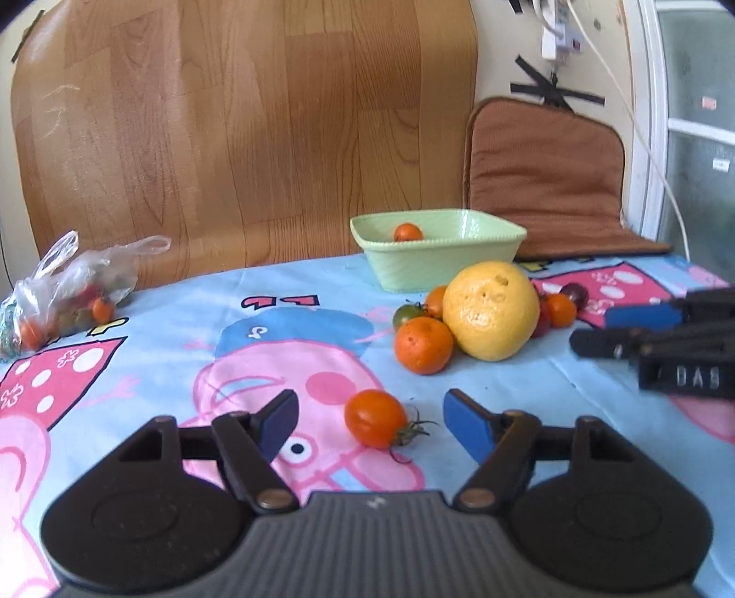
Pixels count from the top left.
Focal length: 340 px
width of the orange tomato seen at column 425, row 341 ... 1.5 inches.
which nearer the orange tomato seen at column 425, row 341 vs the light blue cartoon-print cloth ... The orange tomato.
